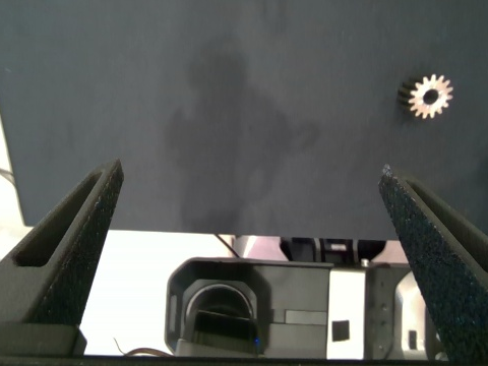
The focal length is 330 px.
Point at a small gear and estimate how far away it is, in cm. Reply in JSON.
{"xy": [425, 95], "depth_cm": 33.2}
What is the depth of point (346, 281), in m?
0.47
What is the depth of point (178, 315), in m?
0.47
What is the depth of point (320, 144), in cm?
36.7
